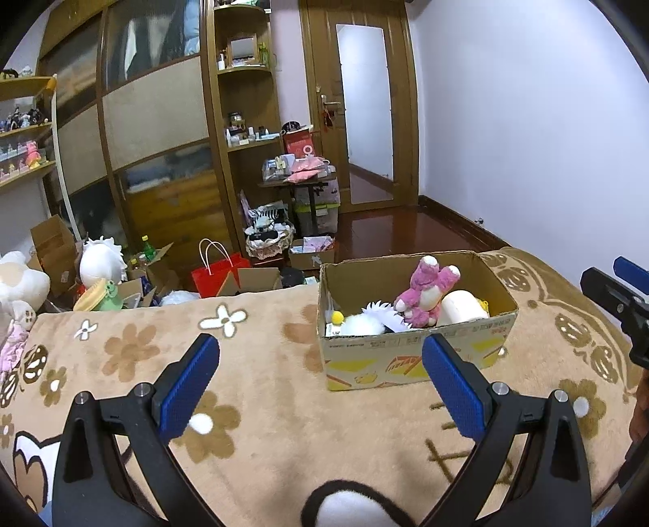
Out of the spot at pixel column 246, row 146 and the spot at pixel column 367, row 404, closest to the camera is the spot at pixel column 367, row 404.
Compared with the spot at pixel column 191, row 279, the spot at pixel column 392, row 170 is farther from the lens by 61 cm.
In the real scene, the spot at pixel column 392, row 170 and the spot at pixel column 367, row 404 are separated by 205 cm, point to point.
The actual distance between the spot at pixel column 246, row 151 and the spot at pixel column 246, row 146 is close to 22 cm.
